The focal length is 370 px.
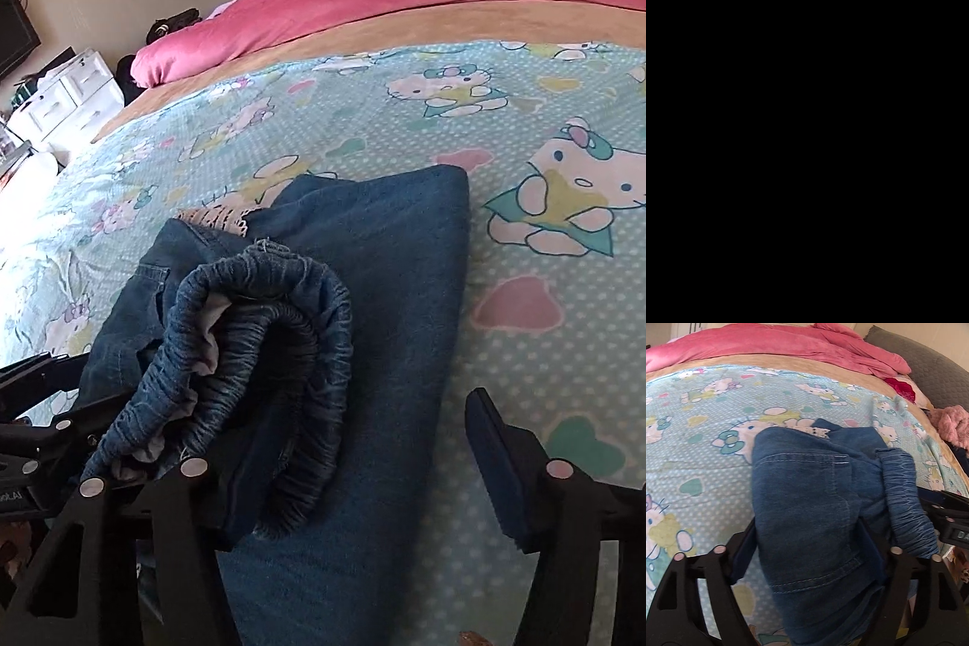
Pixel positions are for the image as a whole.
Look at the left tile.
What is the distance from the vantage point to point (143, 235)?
1.011ft

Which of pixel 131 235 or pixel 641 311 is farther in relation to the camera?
pixel 131 235

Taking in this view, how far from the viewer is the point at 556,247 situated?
0.138 metres

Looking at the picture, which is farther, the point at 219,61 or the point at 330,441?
the point at 219,61

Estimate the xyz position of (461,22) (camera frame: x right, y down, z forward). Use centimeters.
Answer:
(17.3, -41.3, 35.6)

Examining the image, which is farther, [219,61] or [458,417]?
[219,61]

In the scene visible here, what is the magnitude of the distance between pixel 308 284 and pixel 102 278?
0.926 feet

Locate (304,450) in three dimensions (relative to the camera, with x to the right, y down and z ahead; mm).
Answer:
(-7, 40, 112)

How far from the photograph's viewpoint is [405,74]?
0.290 metres

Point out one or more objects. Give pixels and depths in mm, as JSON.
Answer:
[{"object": "pants", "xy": [382, 268], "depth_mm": 141}, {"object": "waistband", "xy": [273, 341], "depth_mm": 116}]

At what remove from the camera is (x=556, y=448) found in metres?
0.097

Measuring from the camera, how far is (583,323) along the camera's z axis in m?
0.116

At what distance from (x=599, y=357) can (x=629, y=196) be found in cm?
10.2

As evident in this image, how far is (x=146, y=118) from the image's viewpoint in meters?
0.615

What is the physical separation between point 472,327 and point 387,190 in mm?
72

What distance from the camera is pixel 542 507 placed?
5.8cm

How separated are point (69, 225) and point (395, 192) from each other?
53.0 centimetres

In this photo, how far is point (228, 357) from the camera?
11.2 cm
